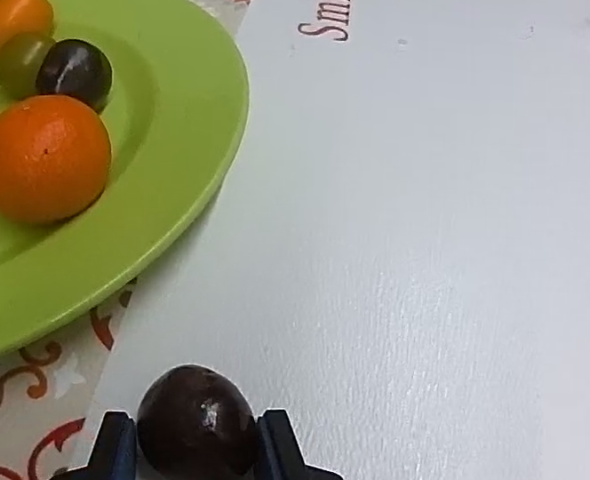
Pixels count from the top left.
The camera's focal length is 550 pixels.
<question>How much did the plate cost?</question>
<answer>Can't tell from the photo</answer>
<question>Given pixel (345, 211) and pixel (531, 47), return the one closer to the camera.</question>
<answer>pixel (345, 211)</answer>
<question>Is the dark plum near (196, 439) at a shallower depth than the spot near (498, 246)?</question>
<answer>Yes.</answer>
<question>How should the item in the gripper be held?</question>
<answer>Gently, so it isn't crushed or dropped</answer>
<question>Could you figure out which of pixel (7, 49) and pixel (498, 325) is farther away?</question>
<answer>pixel (7, 49)</answer>
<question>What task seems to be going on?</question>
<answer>Picking up or placing fruit</answer>
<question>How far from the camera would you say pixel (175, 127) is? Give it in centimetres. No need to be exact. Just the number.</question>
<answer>17</answer>
